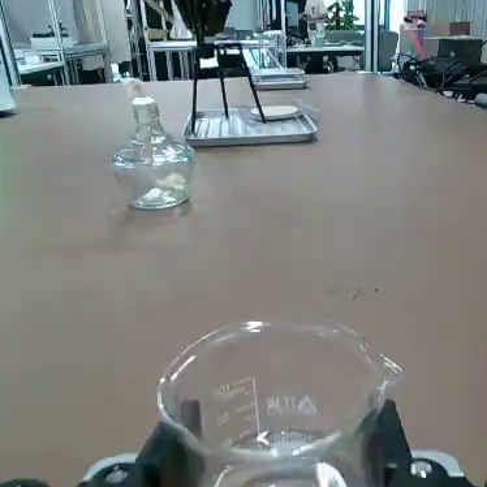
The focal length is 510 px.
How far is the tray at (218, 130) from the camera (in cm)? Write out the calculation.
Real size ≈ 20.4 cm
Edges: (182, 129), (314, 123)
Apparent size = sqrt((314 - 182)^2 + (129 - 123)^2) = 132 px
Depth = focal length * real size / apparent size = 510 * 20.4 / 132 = 78.8 cm
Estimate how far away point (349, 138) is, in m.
0.741
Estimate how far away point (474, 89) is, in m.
1.197
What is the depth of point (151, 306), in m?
0.306
